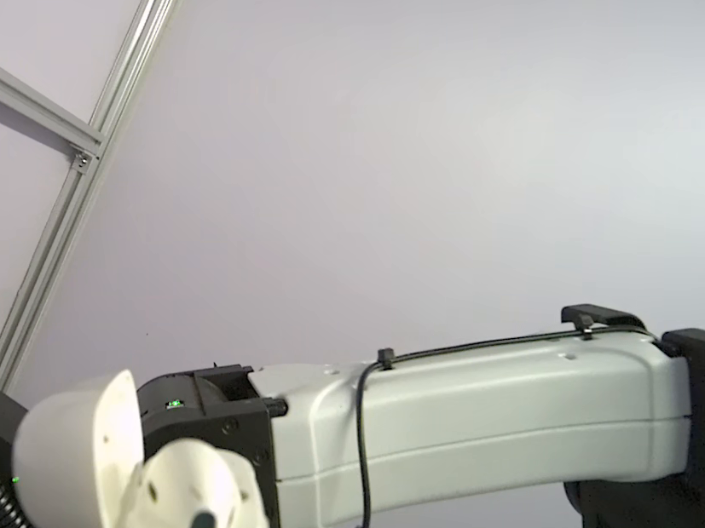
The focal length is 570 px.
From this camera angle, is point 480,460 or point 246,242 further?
point 246,242

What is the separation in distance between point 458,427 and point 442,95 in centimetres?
56.8

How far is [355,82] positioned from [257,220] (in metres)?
0.204

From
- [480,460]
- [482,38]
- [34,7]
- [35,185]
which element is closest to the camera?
[480,460]

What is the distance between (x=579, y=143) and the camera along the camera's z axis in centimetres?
75.4

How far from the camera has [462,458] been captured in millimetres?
266

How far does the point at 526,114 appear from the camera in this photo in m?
0.760

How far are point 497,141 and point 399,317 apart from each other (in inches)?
8.79

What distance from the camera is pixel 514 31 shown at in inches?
30.31

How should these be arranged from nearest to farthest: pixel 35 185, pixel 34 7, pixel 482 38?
pixel 34 7, pixel 35 185, pixel 482 38

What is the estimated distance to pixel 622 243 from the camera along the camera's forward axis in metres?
0.743

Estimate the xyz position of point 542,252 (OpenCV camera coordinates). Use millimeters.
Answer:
(200, -11, 746)

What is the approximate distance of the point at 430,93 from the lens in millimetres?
768

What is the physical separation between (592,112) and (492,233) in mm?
162

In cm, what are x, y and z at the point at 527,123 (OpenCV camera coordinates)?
(18.7, -15.3, 76.0)

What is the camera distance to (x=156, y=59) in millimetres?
787

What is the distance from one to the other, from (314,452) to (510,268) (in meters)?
0.548

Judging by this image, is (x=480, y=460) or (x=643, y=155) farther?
(x=643, y=155)

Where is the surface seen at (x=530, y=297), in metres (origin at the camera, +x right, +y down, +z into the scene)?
(0.187, 0.037, 0.741)

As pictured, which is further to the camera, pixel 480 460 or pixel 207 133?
pixel 207 133

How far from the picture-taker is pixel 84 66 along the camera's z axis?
69.4 cm

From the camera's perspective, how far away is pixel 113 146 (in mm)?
773

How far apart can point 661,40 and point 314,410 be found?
684 mm
